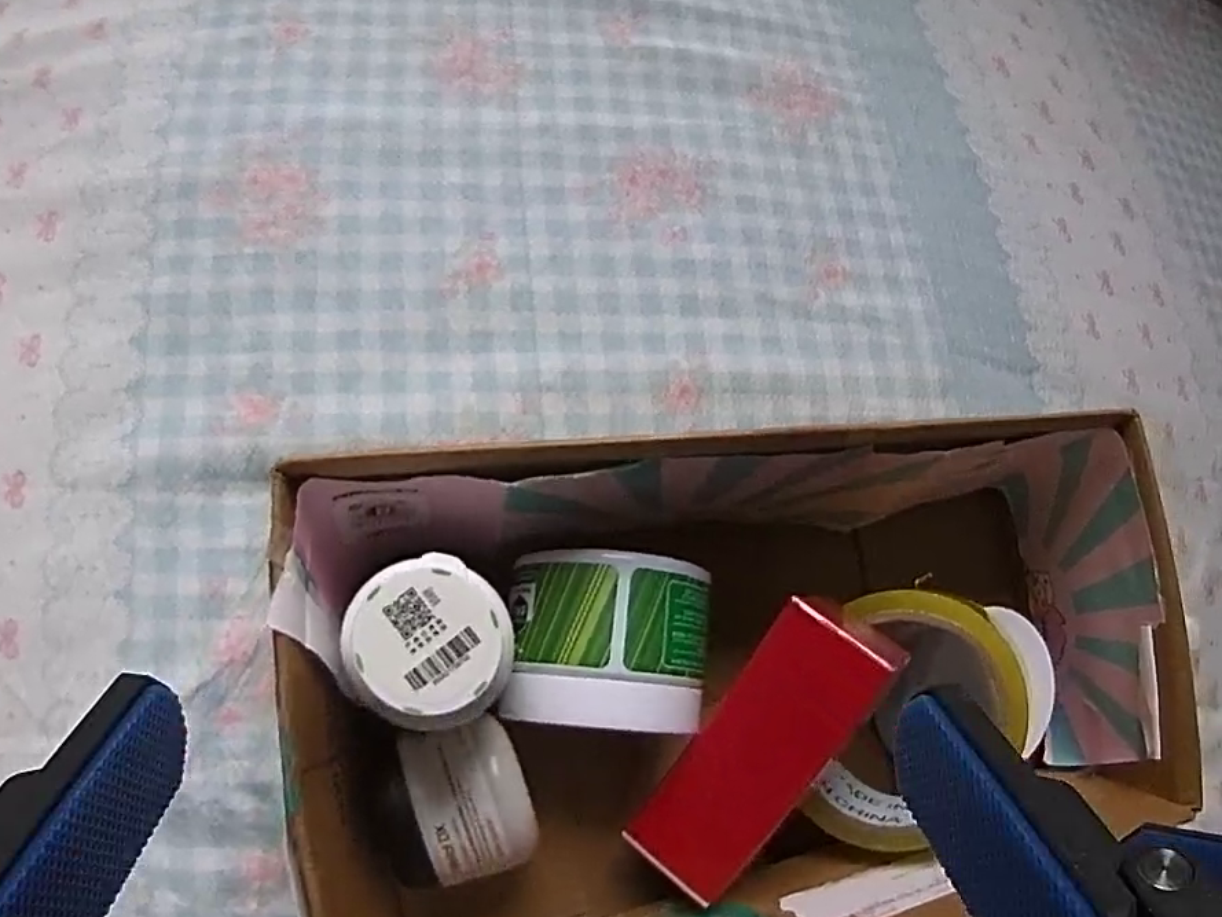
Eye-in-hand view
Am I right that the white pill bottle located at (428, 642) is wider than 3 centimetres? Yes.
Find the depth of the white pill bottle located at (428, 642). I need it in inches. 8.0
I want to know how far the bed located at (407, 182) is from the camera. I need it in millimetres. 356
